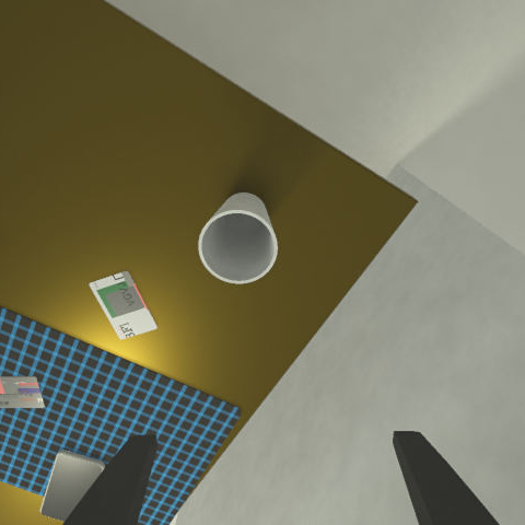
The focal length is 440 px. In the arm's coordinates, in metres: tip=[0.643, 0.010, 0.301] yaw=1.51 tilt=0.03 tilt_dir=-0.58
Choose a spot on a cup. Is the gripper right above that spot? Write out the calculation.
Cup: pixel (238, 241)
Where the gripper would land: (271, 165)
Offset right in the image ≈ -0.037 m
Offset up in the image ≈ -0.077 m
Image right, in the arm's axes = (cos(yaw), sin(yaw)) = (cos(1.51), sin(1.51)) = (0.061, 0.998)
Image up, in the arm's axes = (-sin(yaw), cos(yaw)) = (-0.998, 0.061)
Move = offset right · image right + offset up · image up = -0.037 · (0.061, 0.998) + (-0.077) · (-0.998, 0.061) = (0.075, -0.042) m
Target = tip + move = (0.643, 0.010) + (0.075, -0.042) = (0.718, -0.032) m
Length of the move = √(0.075² + (-0.042)²) = 0.086 m
Lined up (within 0.02 m)? 0.086 ≥ 0.02, so no
